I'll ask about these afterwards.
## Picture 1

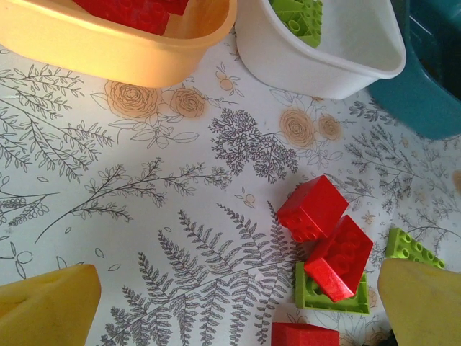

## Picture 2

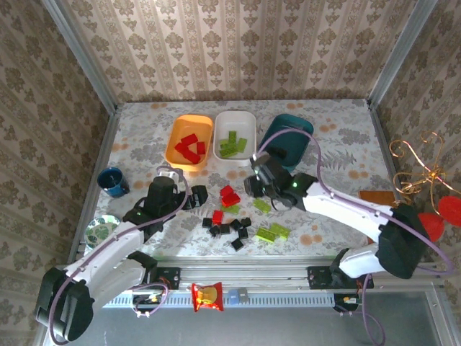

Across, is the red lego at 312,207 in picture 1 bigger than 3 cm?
Yes.
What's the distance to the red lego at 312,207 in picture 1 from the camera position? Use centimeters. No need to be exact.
~20 cm.
